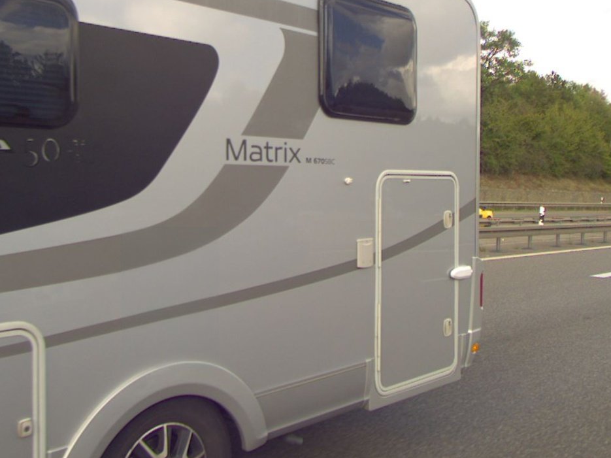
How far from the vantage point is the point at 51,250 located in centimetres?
218

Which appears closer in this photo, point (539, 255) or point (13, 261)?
point (13, 261)

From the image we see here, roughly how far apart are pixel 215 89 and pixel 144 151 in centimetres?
42

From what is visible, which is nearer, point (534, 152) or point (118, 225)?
point (118, 225)

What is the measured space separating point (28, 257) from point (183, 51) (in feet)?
3.38

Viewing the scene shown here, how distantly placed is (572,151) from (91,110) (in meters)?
73.8

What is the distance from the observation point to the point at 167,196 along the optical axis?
2.50 meters

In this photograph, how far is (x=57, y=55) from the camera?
2138 mm

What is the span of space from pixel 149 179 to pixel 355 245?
49.6 inches

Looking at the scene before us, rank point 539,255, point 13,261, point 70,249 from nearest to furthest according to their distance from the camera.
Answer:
point 13,261, point 70,249, point 539,255

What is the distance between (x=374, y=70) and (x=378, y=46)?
12cm

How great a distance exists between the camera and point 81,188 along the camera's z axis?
225cm

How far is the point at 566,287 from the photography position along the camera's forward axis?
37.2 feet

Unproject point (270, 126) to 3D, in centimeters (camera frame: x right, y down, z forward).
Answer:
(-16, -44, 287)

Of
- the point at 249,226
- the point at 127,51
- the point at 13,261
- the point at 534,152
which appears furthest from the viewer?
the point at 534,152

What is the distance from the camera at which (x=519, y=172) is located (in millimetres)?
61625

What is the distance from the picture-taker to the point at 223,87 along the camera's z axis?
2.71 metres

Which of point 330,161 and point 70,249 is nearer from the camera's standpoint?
point 70,249

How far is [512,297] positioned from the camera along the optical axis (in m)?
10.1

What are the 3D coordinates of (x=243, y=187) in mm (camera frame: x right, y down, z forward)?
(-275, -176, 2797)

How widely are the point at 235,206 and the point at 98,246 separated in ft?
2.27

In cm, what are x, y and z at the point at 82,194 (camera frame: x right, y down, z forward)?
(-80, -12, 225)

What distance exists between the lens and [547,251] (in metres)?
19.0
